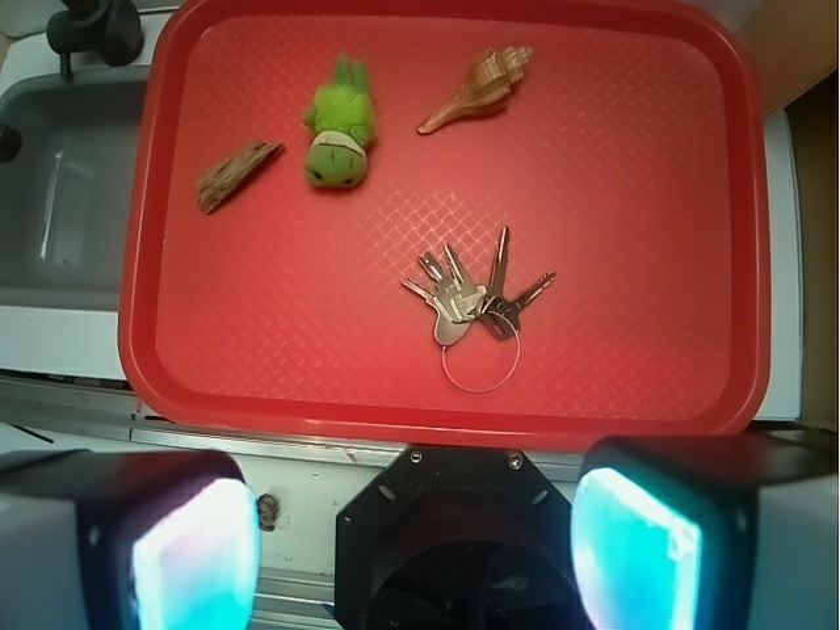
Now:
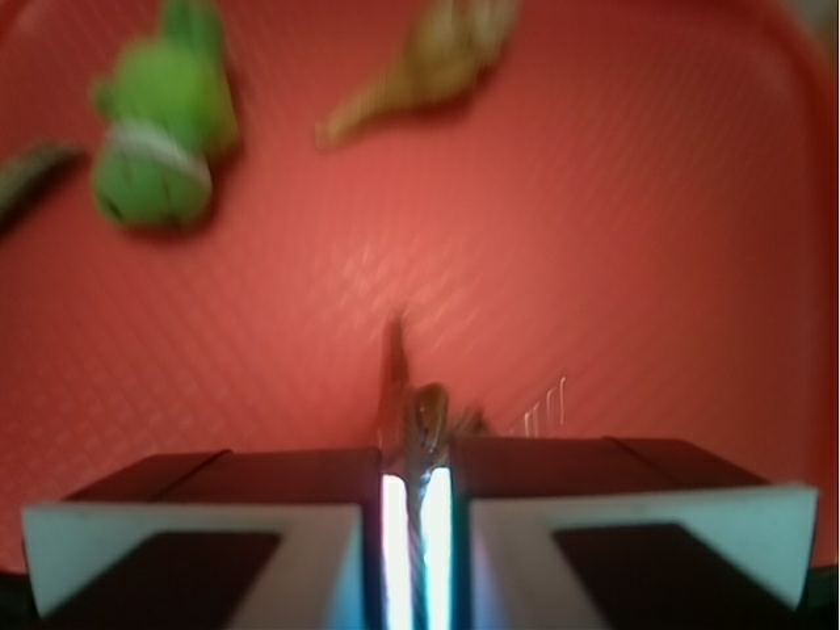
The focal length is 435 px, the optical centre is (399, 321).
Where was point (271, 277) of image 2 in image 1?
[401, 212]
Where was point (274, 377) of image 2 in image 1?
[408, 265]
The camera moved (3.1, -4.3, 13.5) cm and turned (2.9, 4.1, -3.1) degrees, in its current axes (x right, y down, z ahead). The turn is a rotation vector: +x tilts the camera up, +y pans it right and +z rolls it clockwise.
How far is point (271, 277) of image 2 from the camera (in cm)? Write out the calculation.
Same point in image 1: (401, 212)
Lens distortion: small
With the camera's turn undone = (401, 212) rotated by (-2.9, -4.1, 3.1) degrees = (375, 234)
Shift in x = 375 - 271 = 104 px
Pixels from centre = 375 - 399 = -24 px
Depth = (focal length * move right - pixels from centre * move ahead) / shift = (435 * 3.1 - (-24) * 13.5) / 104 = (1348.5 - (-324)) / 104 = 1672.5 / 104 = 16.1 cm
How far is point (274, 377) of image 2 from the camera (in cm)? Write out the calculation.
Same point in image 1: (408, 265)
Lens distortion: small
With the camera's turn undone = (408, 265) rotated by (-2.9, -4.1, 3.1) degrees = (379, 287)
Shift in x = 379 - 274 = 105 px
Pixels from centre = 379 - 399 = -20 px
Depth = (focal length * move right - pixels from centre * move ahead) / shift = (435 * 3.1 - (-20) * 13.5) / 105 = (1348.5 - (-270)) / 105 = 1618.5 / 105 = 15.4 cm
